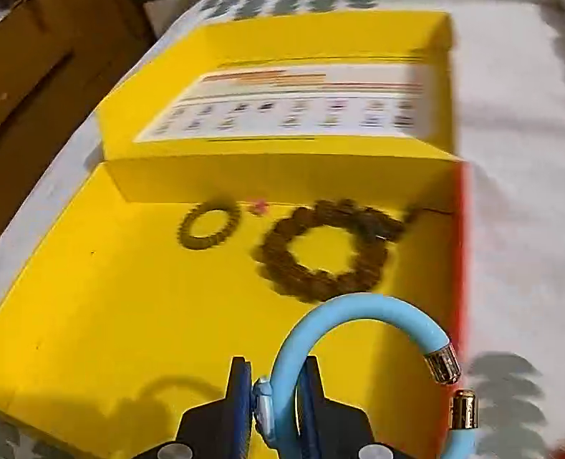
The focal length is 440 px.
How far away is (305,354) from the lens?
0.111 metres

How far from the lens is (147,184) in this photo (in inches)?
16.21

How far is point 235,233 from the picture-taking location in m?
0.367

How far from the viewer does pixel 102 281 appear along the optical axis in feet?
1.203

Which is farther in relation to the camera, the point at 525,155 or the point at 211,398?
the point at 525,155

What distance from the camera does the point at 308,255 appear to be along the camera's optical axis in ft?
1.093

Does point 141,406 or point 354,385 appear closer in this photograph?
point 354,385

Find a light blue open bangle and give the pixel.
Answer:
[352, 321]

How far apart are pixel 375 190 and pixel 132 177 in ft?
0.749

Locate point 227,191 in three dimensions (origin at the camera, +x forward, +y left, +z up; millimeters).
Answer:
(389, 48, 34)

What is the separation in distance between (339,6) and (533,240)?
491 mm

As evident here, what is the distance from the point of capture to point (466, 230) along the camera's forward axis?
0.251m

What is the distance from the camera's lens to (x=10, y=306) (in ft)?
1.003

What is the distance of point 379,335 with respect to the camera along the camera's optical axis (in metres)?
0.271

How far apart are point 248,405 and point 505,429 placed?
199mm

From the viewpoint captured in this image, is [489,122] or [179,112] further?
[179,112]

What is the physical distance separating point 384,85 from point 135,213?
10.86 inches

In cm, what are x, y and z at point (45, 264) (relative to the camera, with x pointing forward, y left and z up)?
(34.3, 20.4, -2.7)
